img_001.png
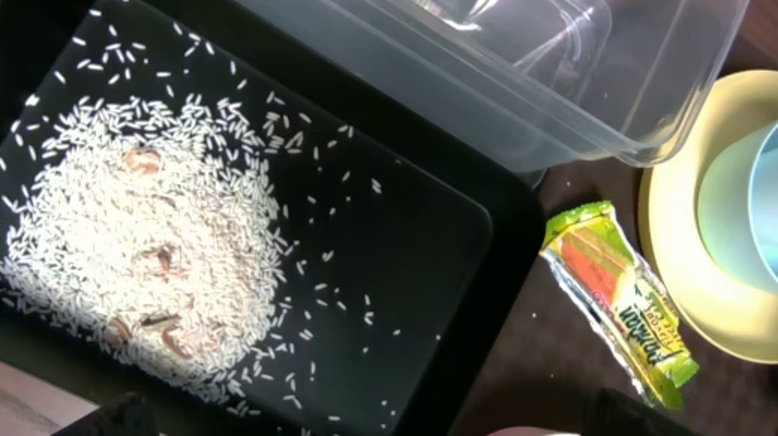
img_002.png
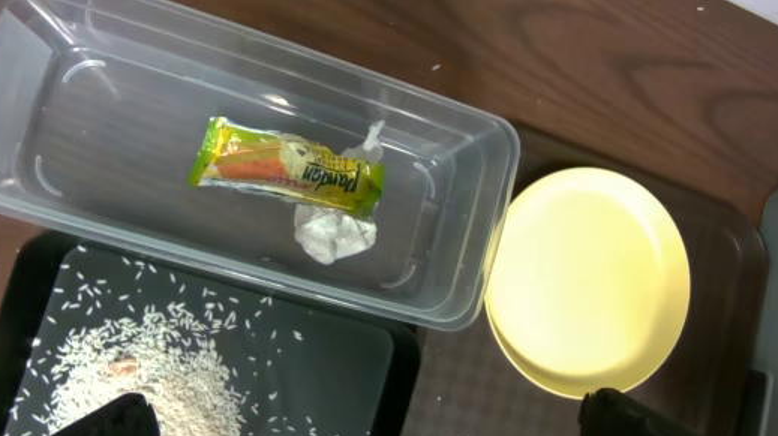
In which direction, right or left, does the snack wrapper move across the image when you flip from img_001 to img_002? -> left
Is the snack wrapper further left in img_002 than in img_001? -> yes
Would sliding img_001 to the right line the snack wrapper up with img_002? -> no
